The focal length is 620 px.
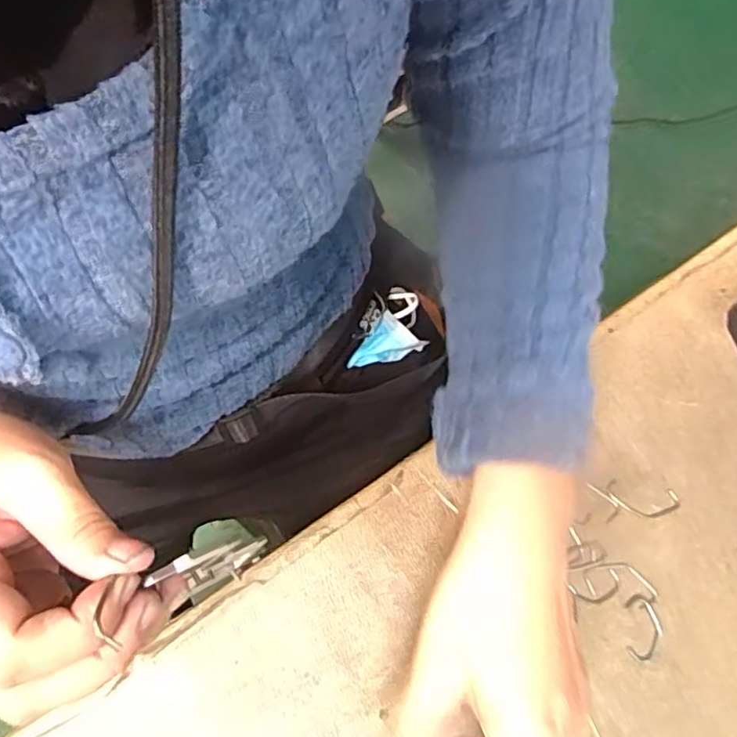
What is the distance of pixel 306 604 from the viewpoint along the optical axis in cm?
33.2

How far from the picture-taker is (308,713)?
0.313m

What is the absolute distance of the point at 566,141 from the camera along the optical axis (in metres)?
0.276

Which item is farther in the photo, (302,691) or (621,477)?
(621,477)

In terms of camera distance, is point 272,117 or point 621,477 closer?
point 272,117

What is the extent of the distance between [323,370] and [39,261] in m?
0.249

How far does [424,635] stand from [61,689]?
0.130 metres

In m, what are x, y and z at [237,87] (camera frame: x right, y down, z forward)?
(-0.031, -0.066, 0.146)

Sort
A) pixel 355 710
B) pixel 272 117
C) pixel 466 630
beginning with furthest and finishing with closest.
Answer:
pixel 355 710 → pixel 466 630 → pixel 272 117

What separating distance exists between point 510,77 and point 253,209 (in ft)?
0.412

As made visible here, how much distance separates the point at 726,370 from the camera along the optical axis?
0.383 m

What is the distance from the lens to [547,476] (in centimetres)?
24.8

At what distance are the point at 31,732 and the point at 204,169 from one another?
1.006 ft

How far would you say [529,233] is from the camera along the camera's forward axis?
10.63 inches

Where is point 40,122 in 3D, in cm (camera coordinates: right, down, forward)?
(-7.3, -5.5, 13.9)

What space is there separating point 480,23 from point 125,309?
0.148 m

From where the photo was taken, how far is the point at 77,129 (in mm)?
141

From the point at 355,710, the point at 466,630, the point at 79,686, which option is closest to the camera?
the point at 79,686

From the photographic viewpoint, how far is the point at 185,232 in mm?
164

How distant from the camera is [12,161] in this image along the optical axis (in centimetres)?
14.1

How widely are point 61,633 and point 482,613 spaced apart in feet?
0.483

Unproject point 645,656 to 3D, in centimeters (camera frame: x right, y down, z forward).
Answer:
(14.3, 14.9, 32.4)

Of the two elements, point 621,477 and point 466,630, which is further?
point 621,477
